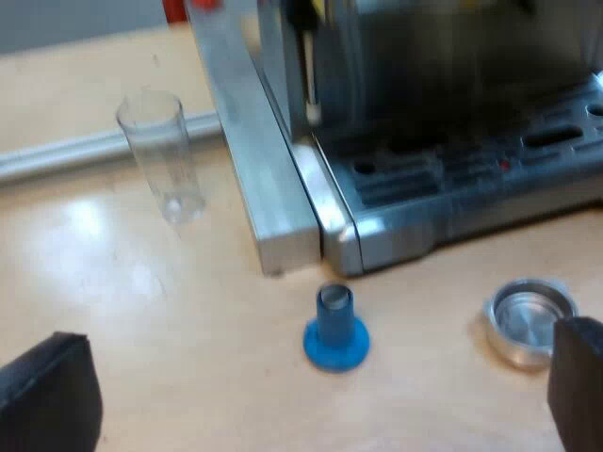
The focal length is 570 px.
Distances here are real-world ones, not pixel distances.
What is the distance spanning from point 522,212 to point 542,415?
167mm

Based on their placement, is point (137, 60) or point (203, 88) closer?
point (203, 88)

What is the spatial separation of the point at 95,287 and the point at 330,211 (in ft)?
0.696

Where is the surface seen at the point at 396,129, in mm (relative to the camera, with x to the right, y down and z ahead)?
(79, -101, 519)

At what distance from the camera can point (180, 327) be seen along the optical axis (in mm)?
461

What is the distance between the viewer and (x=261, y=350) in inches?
17.39

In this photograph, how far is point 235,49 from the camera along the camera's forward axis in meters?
0.635

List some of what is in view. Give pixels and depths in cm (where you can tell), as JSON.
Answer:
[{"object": "tall metal block", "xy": [246, 141], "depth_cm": 52.9}, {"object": "blue tamper", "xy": [336, 330], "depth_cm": 39.9}, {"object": "pale wooden table", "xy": [141, 311], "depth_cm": 47.3}, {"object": "clear measuring glass", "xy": [161, 155]}, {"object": "round metal cup", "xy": [527, 319], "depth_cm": 42.2}, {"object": "metal rail", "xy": [57, 155], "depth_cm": 56.5}]

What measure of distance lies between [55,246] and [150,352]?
0.157 metres

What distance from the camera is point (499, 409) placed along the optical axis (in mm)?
401

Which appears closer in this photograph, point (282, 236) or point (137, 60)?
point (282, 236)

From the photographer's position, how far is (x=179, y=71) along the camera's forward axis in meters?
0.703

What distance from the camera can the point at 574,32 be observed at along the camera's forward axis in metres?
0.523

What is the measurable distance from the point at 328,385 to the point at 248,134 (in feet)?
0.811

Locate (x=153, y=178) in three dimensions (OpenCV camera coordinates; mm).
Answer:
(-134, -53, 493)

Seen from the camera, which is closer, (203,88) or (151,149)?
(151,149)

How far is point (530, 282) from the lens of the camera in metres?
0.423

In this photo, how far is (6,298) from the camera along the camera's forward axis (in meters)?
0.490
